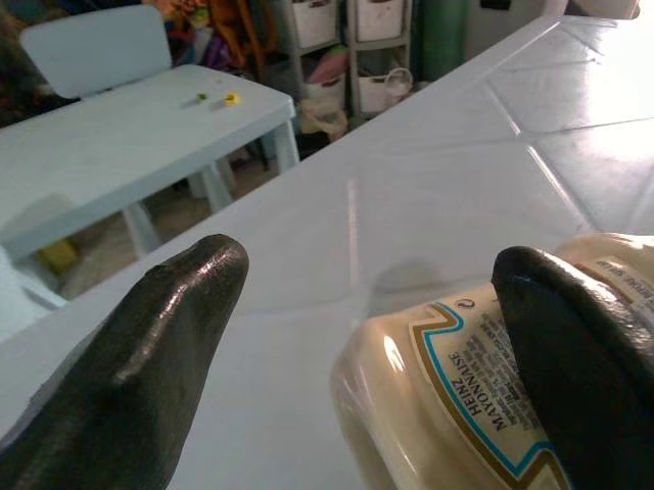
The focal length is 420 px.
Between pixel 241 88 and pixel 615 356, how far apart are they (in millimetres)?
1103

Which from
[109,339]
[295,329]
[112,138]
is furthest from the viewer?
[112,138]

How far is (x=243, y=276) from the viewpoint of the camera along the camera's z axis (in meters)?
0.104

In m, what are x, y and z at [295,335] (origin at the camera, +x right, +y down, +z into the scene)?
(-0.012, 0.035, 0.155)

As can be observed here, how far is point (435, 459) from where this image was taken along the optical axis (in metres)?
0.083

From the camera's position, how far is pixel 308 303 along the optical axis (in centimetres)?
17.1

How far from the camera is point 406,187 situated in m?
0.248

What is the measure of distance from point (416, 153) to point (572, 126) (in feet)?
0.331

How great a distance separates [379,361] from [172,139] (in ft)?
2.958

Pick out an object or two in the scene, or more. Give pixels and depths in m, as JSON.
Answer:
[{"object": "blue-edged label", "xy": [479, 399], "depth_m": 0.087}]

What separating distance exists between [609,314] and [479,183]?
19.5cm

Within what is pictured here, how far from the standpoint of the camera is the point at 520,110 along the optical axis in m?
0.287

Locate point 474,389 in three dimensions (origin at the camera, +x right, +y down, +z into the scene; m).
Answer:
(0.032, 0.032, 0.089)

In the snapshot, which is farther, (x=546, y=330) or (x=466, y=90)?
(x=466, y=90)

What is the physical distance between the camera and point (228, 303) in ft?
0.314

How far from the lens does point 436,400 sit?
3.48 inches

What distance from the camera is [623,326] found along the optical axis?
66mm

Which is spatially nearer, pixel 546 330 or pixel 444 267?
pixel 546 330
